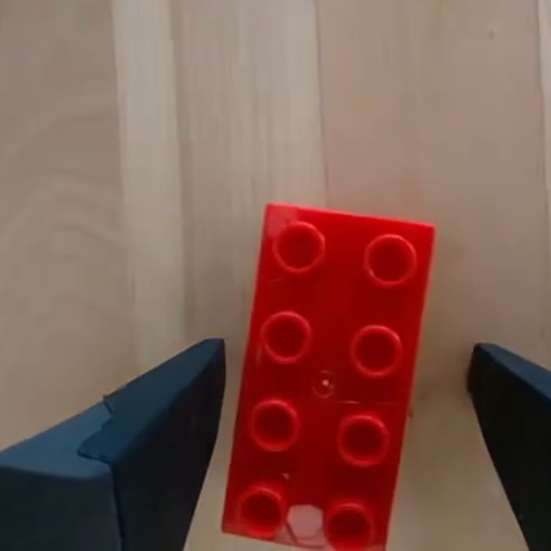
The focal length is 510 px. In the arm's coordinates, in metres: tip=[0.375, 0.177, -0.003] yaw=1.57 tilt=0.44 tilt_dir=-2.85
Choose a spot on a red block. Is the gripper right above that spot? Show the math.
Red block: pixel (336, 386)
Where the gripper would land: (351, 363)
Error right in the picture ≈ -0.002 m
Error up in the picture ≈ -0.002 m
Picture right, in the arm's axes = (cos(yaw), sin(yaw)) = (cos(1.57), sin(1.57)) = (0.001, 1.000)
Picture up, in the arm's axes = (-sin(yaw), cos(yaw)) = (-1.000, 0.001)
Move = error right × picture right + error up × picture up = -0.002 × (0.001, 1.000) + (-0.002) × (-1.000, 0.001) = (0.002, -0.002) m
Goal = tip + move = (0.375, 0.177) + (0.002, -0.002) = (0.377, 0.175) m
Distance to move = √(0.002² + (-0.002)²) = 0.003 m
Lined up (within 0.02 m)? 0.003 < 0.02, so yes
